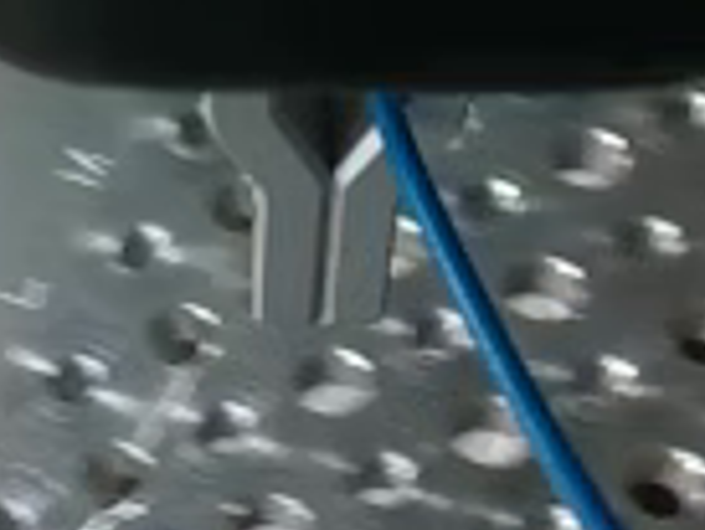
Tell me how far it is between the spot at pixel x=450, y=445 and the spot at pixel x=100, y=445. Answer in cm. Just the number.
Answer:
4.2
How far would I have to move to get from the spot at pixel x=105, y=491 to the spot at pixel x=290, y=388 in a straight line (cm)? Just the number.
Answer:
2.5
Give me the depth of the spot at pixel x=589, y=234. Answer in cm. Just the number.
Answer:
19.9
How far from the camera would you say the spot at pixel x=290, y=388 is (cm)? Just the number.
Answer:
19.1
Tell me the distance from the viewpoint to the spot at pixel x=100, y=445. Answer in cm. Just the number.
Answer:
18.8
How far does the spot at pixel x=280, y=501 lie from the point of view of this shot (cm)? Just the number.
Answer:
18.4
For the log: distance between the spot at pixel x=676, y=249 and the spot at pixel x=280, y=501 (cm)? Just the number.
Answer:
5.8
